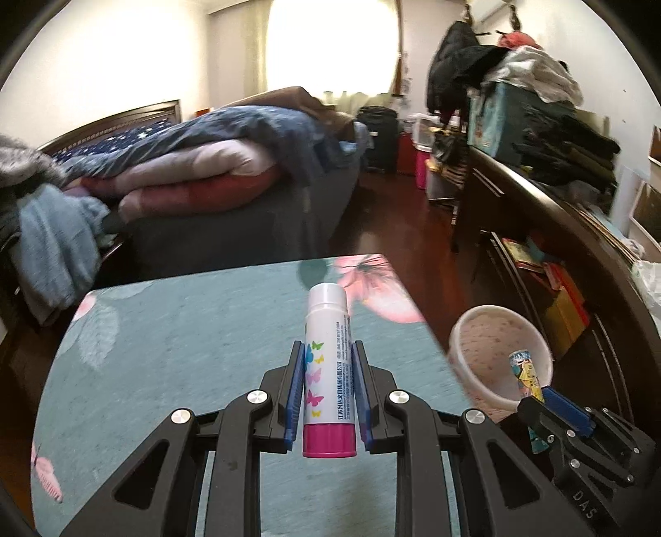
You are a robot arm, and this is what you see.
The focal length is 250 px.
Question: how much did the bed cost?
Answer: Can't tell the price of the bed from a photo.

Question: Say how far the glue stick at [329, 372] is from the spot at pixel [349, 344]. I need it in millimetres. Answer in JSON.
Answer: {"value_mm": 20}

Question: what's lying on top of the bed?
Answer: A heap of folded blankets and quilts is on the bed.

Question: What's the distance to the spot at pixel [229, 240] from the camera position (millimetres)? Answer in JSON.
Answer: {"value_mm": 581}

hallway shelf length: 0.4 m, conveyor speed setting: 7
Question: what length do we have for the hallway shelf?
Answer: 0.4 m

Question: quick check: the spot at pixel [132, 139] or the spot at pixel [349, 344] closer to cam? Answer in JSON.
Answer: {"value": "spot at pixel [349, 344]"}

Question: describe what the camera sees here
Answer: A two-jaw gripper holds a white tube with a pink end and butterfly prints over a floral-patterned table, in a bedroom with a bed piled with bedding, a cluttered dark dresser and a bright curtained window.

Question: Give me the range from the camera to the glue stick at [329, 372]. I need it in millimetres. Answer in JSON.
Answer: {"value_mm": 101}

